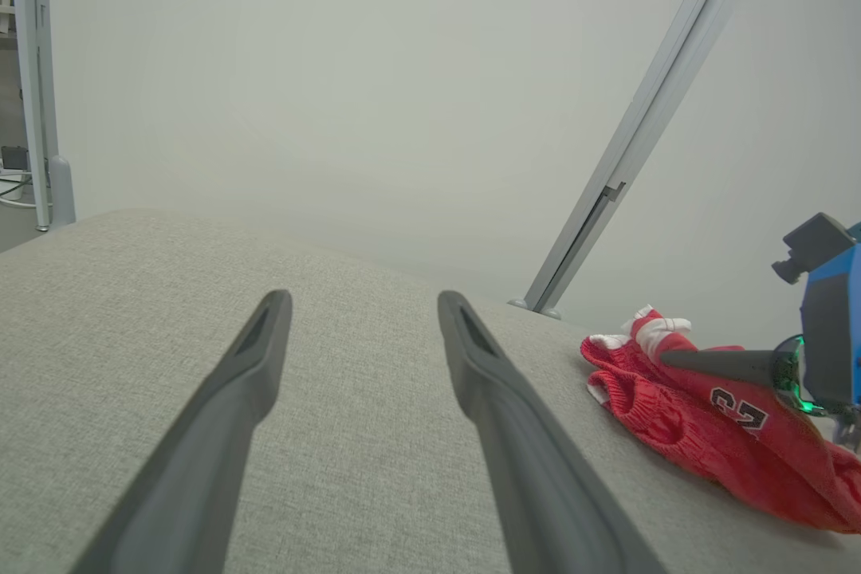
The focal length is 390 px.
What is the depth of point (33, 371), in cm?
22.0
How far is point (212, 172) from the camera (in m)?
0.748
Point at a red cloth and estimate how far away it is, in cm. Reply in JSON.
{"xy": [713, 421], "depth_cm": 26.7}
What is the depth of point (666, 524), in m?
0.234
